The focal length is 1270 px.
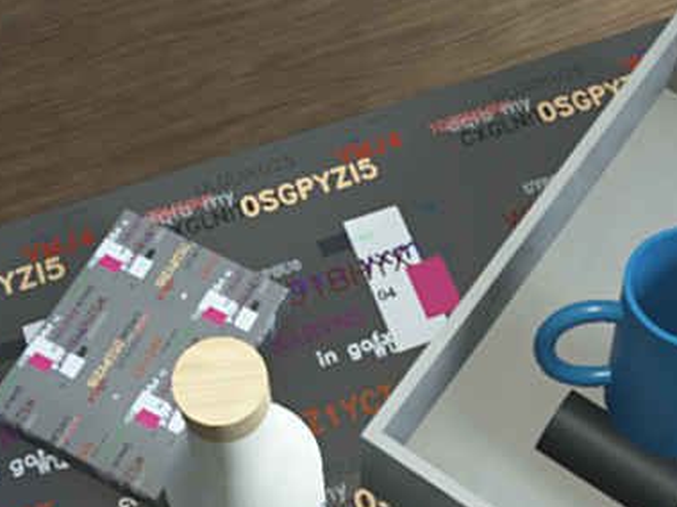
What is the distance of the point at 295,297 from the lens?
67.1 cm

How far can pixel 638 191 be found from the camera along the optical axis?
69.5cm

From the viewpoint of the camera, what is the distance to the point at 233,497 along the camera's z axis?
44.8cm

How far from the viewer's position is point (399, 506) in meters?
0.61

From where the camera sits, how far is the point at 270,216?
69.4cm

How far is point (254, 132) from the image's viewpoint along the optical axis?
1.63m

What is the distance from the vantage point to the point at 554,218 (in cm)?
64.3

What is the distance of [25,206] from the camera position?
5.208 ft

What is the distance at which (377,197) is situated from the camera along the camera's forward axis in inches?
27.52
